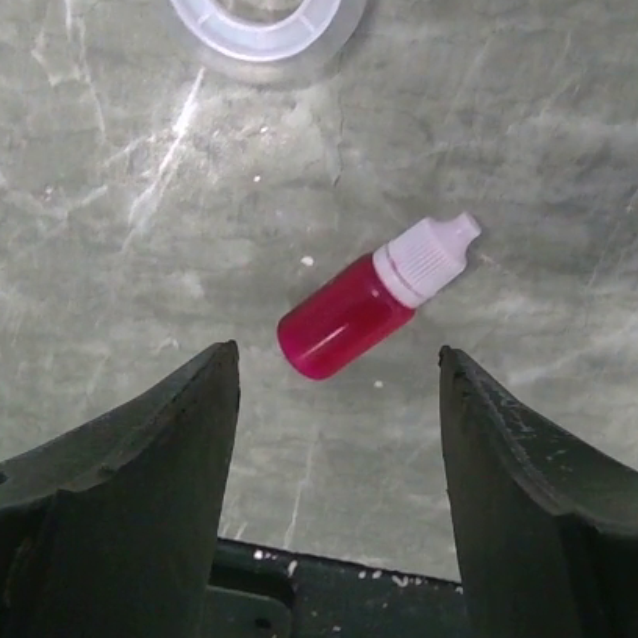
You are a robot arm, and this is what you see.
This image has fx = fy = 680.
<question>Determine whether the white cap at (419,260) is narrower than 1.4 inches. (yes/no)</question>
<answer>Yes.</answer>
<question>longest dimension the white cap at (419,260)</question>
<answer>1.1 inches.</answer>
